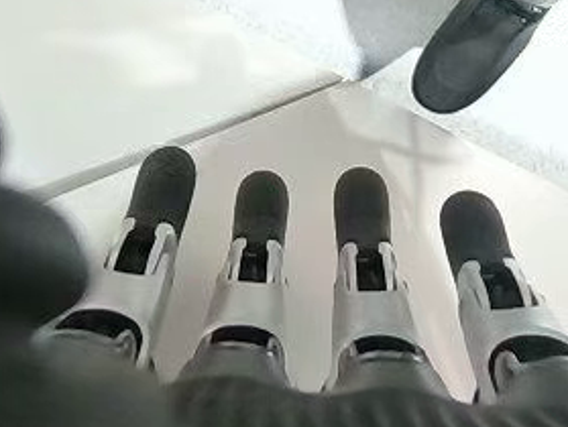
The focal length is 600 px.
Looking from the camera, how much further away is the spot at pixel (481, 104) than the spot at pixel (542, 356) (cm)?
45.1 centimetres
Is the spot at pixel (469, 222) farther from the camera than the spot at pixel (522, 90), or is it the other way around?
The spot at pixel (522, 90)
does the spot at pixel (367, 76) sit further than 24 centimetres away from the lens
(Y/N)
Y
How far into the scene is the spot at pixel (457, 47), counting from the camera (cm)?
51.5 centimetres
Not the pixel distance, the real one: how far is the spot at pixel (481, 104) from the spot at pixel (367, 76) (cm)?
10.2 centimetres
